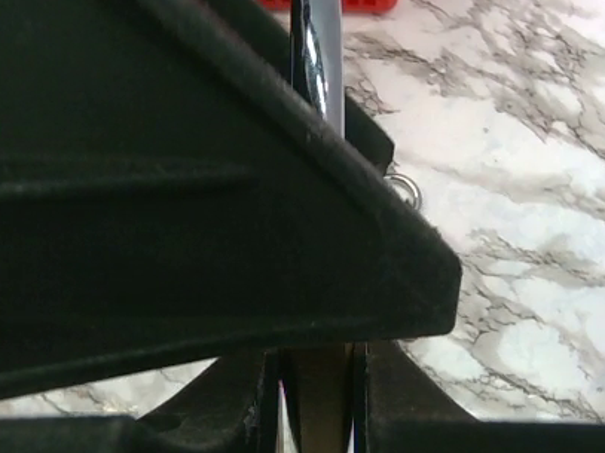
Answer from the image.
1. closer to camera: the spot at pixel (416, 8) or the spot at pixel (540, 223)?
spot at pixel (540, 223)
2. Say the depth of the spot at pixel (576, 173). (in inches) Digits only.
17.3
3. How far into the scene is the spot at pixel (28, 161), counting from the camera (inches)? Digits only.
2.6
4. In terms of distance to the camera, which is greater: the spot at pixel (9, 413) or the spot at pixel (130, 140)?
spot at pixel (9, 413)
5. distance camera the spot at pixel (259, 98)
(in inches) Digits only.
2.6
